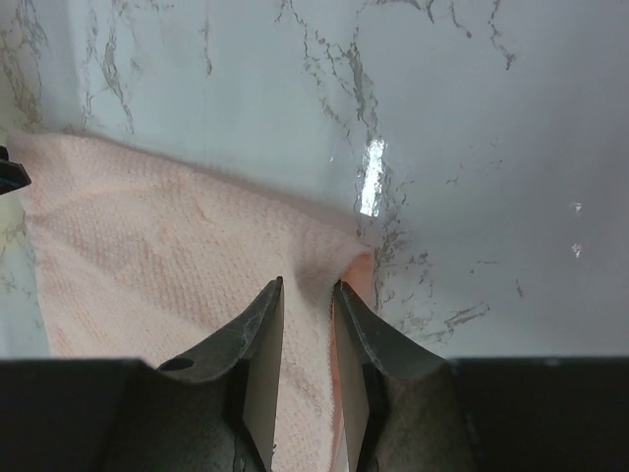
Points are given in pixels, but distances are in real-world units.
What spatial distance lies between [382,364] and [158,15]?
0.194 meters

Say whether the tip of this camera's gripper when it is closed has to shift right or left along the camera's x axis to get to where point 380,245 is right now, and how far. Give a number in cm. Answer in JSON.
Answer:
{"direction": "right", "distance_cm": 3.0}

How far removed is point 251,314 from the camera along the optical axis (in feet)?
0.355

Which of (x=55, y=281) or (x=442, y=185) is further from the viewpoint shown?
(x=55, y=281)

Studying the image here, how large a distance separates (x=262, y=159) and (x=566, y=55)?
0.119m

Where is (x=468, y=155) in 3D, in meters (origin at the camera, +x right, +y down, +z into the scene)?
(0.054, -0.028, 0.134)

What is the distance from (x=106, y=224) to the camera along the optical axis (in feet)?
0.779

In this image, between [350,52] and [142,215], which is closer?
[350,52]

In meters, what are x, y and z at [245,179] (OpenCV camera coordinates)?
(-0.032, -0.028, 0.185)

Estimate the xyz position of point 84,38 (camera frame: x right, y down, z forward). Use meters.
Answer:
(-0.130, -0.112, 0.216)

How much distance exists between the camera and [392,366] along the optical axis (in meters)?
0.072

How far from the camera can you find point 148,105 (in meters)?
0.204

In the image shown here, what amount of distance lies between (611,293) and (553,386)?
11.9cm

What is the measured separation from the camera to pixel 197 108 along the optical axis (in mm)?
188

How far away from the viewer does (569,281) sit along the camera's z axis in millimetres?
128

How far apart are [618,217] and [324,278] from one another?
10.2 cm

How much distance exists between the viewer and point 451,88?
0.131 m

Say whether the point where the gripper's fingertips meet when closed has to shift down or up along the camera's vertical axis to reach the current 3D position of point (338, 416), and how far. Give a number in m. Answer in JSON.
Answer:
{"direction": "down", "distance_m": 0.064}

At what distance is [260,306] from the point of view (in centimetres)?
11.5

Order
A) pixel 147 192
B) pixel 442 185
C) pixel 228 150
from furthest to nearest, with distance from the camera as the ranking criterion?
pixel 147 192 → pixel 228 150 → pixel 442 185

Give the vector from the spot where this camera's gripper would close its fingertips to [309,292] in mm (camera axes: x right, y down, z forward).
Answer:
(0, 3, 19)

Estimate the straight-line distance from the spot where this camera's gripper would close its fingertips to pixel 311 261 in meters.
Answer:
0.019

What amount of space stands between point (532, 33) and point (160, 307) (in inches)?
8.47

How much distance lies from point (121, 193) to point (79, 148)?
4.0cm

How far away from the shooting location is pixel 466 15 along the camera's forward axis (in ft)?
0.404

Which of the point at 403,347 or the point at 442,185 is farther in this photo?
the point at 442,185

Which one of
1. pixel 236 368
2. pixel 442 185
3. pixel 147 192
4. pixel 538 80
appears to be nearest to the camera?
pixel 236 368
